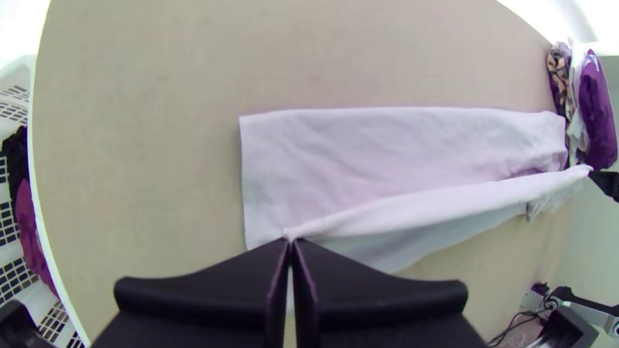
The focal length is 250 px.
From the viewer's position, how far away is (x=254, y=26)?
0.671 ft

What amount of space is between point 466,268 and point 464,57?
0.999 ft

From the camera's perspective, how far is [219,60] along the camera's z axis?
202 millimetres

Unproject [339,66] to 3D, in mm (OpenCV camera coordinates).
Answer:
(30, -104, 229)

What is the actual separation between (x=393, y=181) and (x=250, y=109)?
15.5cm

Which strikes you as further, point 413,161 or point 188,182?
point 413,161

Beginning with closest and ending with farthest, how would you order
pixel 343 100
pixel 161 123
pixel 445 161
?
1. pixel 161 123
2. pixel 343 100
3. pixel 445 161

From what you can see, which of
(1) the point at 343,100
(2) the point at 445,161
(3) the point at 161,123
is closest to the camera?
(3) the point at 161,123

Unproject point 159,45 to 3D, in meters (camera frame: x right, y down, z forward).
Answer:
(-0.137, -0.122, 0.184)

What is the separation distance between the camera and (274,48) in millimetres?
212

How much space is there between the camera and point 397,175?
24.8 cm

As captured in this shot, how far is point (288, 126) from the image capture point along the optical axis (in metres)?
0.212

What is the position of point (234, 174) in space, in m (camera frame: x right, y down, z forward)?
(-0.066, 0.000, 0.218)

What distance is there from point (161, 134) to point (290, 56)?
5.42 inches

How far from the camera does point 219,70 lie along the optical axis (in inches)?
7.98

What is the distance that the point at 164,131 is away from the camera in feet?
0.646

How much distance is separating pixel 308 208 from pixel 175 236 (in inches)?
5.12

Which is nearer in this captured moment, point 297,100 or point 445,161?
point 297,100

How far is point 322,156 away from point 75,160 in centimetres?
25.1

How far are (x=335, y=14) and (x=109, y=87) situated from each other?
237 millimetres

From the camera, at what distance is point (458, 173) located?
0.888ft

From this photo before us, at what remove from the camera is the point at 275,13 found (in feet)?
0.680
